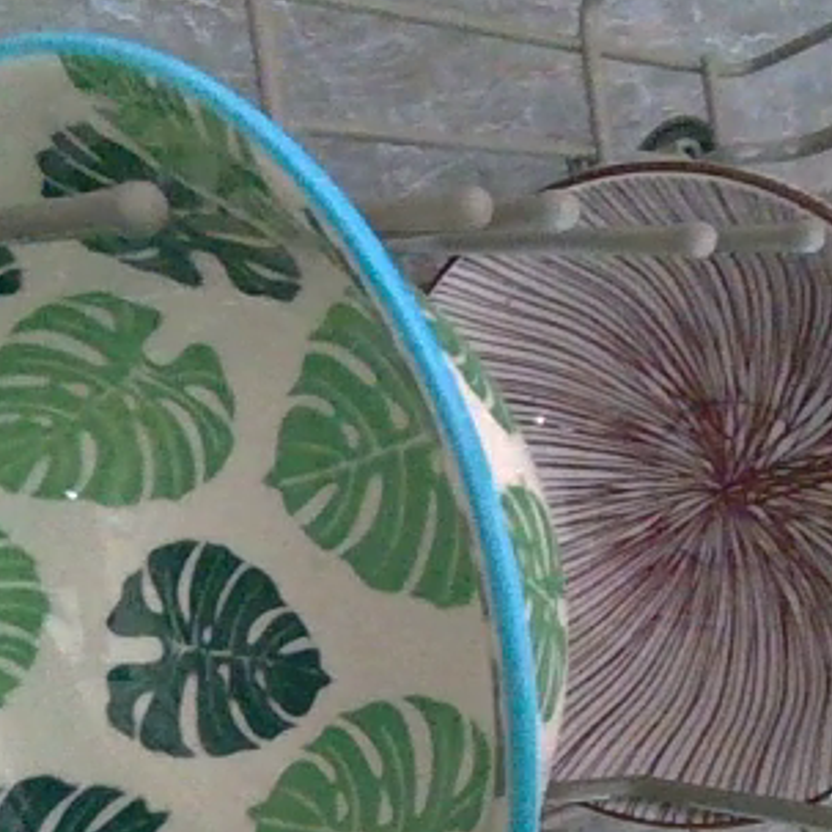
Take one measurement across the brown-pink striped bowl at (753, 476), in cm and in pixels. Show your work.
Physical size ≈ 10.6 cm
Edges: (657, 161), (820, 799)
Size in pixels = √((820 − 657)² + (799 − 161)²) = 658 px
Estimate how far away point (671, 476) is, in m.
0.224
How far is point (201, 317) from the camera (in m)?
0.142
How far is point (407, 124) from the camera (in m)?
0.263
